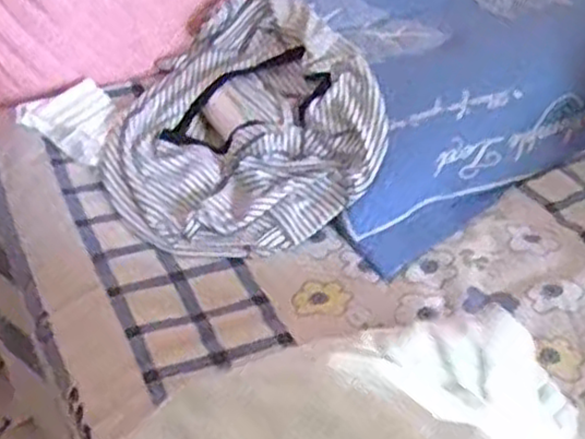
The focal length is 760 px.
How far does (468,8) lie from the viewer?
1.05 metres

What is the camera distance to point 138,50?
1.05 metres

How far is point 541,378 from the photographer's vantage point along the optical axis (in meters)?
0.67

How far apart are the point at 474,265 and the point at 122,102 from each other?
49.5 centimetres

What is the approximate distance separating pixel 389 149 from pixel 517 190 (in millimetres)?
173

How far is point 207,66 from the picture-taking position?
3.281 feet

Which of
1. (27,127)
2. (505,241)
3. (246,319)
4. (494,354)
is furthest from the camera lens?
(27,127)

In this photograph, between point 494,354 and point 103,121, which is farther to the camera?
point 103,121

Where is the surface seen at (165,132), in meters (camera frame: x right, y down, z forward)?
(-0.159, -0.109, 0.946)

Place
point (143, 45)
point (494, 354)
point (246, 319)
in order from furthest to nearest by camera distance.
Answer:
point (143, 45), point (246, 319), point (494, 354)

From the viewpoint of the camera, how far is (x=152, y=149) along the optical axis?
0.92 meters

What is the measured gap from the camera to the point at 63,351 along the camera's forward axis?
740mm

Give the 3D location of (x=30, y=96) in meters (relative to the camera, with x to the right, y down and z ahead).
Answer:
(-0.348, -0.163, 0.993)

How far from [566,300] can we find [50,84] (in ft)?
2.27

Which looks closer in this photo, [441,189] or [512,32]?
[441,189]

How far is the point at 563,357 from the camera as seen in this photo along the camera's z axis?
744 millimetres

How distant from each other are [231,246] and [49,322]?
20.6 centimetres

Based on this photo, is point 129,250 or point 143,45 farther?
point 143,45

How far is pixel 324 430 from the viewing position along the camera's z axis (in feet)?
1.44

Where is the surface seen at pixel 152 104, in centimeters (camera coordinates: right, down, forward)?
(-18.2, -15.0, 98.1)

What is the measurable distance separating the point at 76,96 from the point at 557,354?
65.4 cm

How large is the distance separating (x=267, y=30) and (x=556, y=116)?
0.38 m

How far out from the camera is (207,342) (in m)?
0.74
